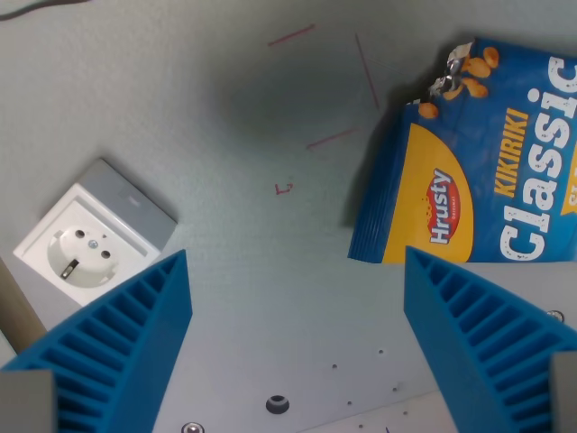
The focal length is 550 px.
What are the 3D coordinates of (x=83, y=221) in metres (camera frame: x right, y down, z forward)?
(-0.121, -0.004, 0.323)

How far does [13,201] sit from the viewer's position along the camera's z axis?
14.10 inches

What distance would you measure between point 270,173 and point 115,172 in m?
0.10

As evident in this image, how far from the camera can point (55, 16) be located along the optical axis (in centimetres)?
31.3

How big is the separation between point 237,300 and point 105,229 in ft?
0.37

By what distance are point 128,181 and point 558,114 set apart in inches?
10.27

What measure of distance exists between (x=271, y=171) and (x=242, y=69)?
0.07m

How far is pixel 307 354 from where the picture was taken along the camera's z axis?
0.42m

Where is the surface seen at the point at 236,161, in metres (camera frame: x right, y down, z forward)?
(-0.034, -0.043, 0.351)

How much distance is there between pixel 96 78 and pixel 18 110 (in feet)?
0.17

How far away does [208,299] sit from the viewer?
394 mm

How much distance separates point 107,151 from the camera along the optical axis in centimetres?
34.6

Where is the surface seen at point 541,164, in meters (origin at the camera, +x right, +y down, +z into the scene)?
(0.145, -0.037, 0.318)

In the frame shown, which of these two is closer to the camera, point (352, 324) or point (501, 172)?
point (501, 172)

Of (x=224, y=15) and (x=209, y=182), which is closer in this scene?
(x=224, y=15)

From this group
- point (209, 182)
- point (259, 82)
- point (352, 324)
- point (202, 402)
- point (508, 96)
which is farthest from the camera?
point (202, 402)

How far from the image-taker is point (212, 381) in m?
0.42

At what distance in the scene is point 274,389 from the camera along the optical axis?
0.43 m

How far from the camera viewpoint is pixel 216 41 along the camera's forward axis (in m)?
0.32

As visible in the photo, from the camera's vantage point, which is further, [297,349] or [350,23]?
[297,349]

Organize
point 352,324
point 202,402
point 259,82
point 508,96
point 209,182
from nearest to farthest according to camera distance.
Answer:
point 508,96, point 259,82, point 209,182, point 352,324, point 202,402

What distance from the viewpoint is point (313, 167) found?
35.4 cm

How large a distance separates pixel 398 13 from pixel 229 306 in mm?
223
